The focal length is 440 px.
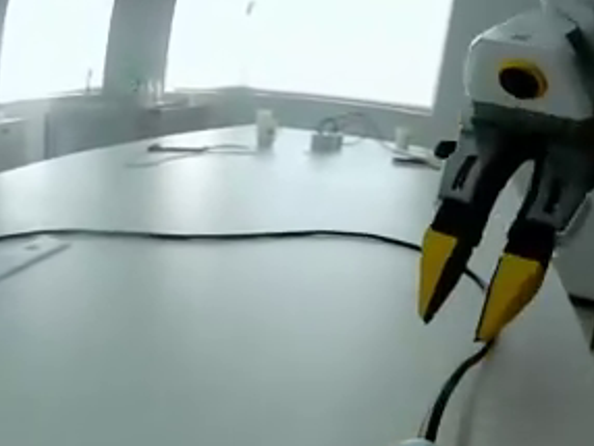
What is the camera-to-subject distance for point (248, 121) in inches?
105.00

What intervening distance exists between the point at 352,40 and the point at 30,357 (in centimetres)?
245.4

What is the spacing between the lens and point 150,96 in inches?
100.63

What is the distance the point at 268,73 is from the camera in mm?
2614

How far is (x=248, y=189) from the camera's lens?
2.562ft

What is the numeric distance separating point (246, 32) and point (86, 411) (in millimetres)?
2726

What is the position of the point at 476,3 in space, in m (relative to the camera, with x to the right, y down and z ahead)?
(0.870, -1.227, 2.016)

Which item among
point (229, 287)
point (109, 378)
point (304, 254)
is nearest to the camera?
point (109, 378)

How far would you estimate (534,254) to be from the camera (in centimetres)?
19.8

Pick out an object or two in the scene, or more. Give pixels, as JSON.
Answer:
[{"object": "cable", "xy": [445, 395]}]

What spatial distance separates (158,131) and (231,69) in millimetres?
609

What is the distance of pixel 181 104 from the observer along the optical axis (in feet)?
8.51

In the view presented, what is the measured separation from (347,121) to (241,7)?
42.03 inches

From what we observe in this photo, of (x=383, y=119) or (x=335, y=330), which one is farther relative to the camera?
(x=383, y=119)

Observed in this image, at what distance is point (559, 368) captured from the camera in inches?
11.33

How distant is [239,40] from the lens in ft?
8.63

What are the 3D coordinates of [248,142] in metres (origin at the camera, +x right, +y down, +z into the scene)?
(-0.167, -0.267, 1.435)

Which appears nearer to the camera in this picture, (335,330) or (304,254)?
(335,330)
